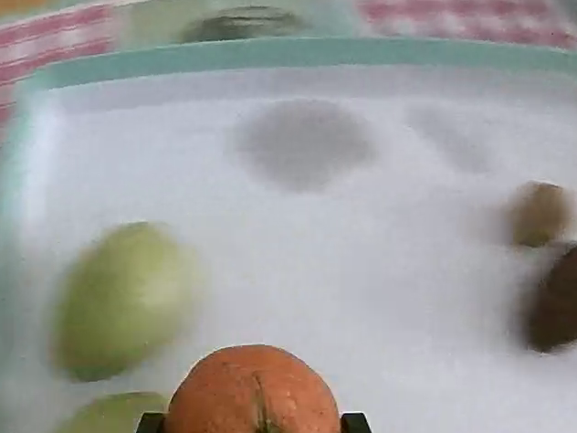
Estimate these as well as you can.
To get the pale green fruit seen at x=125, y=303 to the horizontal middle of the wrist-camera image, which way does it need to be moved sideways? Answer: right
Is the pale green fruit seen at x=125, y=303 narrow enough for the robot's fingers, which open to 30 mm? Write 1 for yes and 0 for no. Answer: 0
